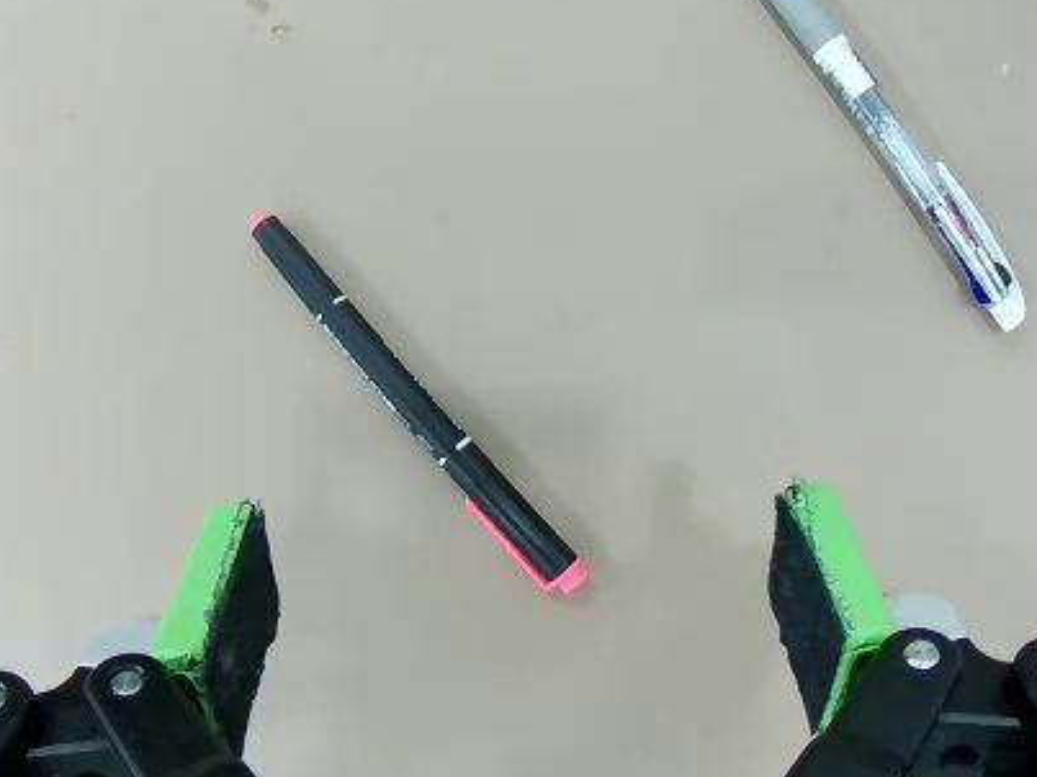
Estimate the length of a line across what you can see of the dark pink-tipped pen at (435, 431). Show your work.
Real size ≈ 13.2 cm
Edge pixels: (252, 225), (575, 589)
Size in pixels = √((575 − 252)² + (589 − 225)²) = 487 px
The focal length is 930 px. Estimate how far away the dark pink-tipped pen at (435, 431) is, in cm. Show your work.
Depth = focal length × real size ÷ size in pixels = 930 × 13.2 ÷ 487 = 25.2 cm
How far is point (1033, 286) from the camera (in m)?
0.229
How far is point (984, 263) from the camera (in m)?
0.226
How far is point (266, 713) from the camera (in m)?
0.247
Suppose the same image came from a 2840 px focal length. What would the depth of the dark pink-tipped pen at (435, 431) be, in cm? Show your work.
Depth = focal length × real size ÷ size in pixels = 2840 × 13.2 ÷ 487 = 77.0 cm
